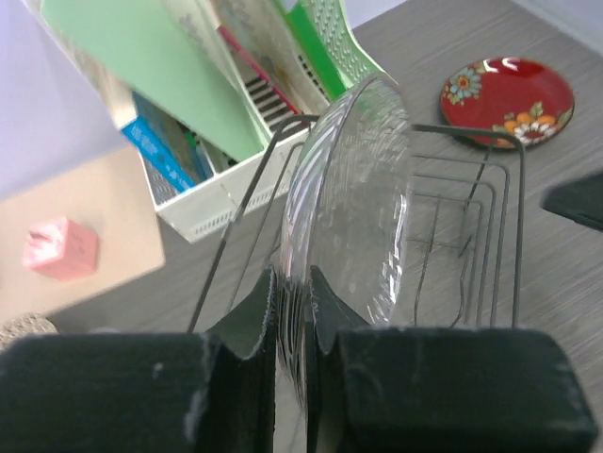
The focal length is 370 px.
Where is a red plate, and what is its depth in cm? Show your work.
Position in the image: (513, 96)
Endpoints: (448, 80), (571, 115)
Apparent size = √((571 − 448)² + (115 − 80)²) = 128 px
Actual size ≈ 16.0 cm
Depth = focal length × actual size ÷ apparent size = 370 × 16.0 ÷ 128 = 46.2 cm
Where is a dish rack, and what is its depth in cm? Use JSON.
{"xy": [462, 209], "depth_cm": 43.9}
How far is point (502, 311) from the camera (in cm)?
37.7
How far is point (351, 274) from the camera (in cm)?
18.8
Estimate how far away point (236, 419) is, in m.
0.046
